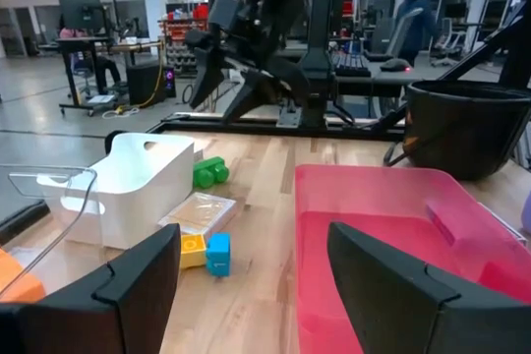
**Question:** Determine whether the yellow brick at 192,241 lies to the left or right of the gripper fingers in image coordinates. Format: JSON
**Answer:** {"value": "left"}

**Question:** Sideways direction to move the gripper toward the small blue plastic brick at 218,245? Format: JSON
**Answer:** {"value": "left"}

**Question:** Would the fingertips move past the small blue plastic brick at 218,245 with the gripper advancing 30 centimetres? Format: JSON
**Answer:** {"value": true}

